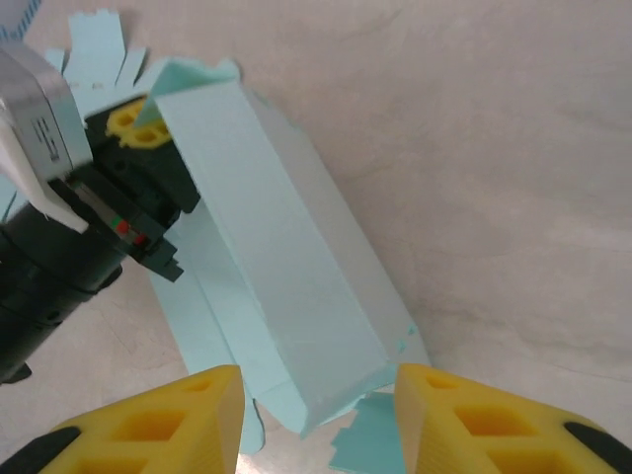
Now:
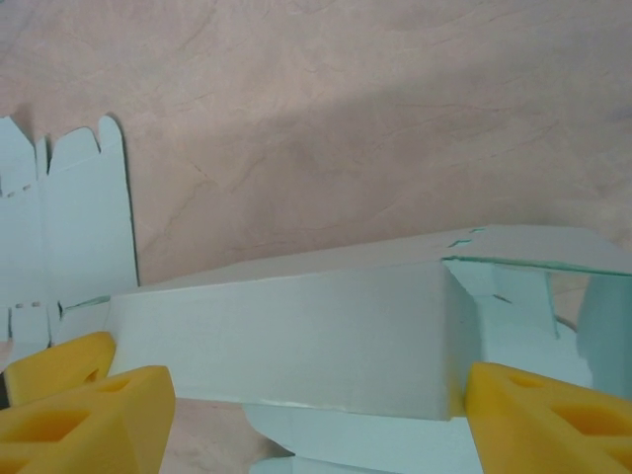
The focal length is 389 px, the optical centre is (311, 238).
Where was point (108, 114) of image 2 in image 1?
[233, 60]
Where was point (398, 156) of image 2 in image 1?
[526, 216]
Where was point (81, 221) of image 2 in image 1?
hidden
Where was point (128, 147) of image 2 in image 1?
hidden
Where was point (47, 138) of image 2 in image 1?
[147, 51]
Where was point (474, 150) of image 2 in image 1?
[598, 239]
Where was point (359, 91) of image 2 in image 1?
[510, 149]
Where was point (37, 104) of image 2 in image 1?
[148, 16]
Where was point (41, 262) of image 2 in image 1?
hidden
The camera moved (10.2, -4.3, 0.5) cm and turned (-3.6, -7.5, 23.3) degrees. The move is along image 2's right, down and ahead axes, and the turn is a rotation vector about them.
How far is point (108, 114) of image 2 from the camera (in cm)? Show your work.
Match in image 1: (233, 60)
Lens distortion: small
With the camera's turn undone = (233, 60) rotated by (3.6, 7.5, -23.3) degrees = (214, 72)
Disparity in x = 214 - 108 = 106 px
Pixels from centre = 214 - 311 = -97 px
Depth = (focal length × move right - pixels from centre × move ahead) / disparity = (389 × 10.2 - (-97) × 0.5) / 106 = (3967.8 - (-48.5)) / 106 = 4016.3 / 106 = 37.9 cm
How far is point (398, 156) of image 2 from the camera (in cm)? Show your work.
Match in image 1: (526, 216)
Lens distortion: small
With the camera's turn undone = (526, 216) rotated by (3.6, 7.5, -23.3) degrees = (565, 87)
Disparity in x = 565 - 398 = 167 px
Pixels from centre = 565 - 311 = 254 px
Depth = (focal length × move right - pixels from centre × move ahead) / disparity = (389 × 10.2 - 254 × 0.5) / 167 = (3967.8 - 127) / 167 = 3840.8 / 167 = 23.0 cm
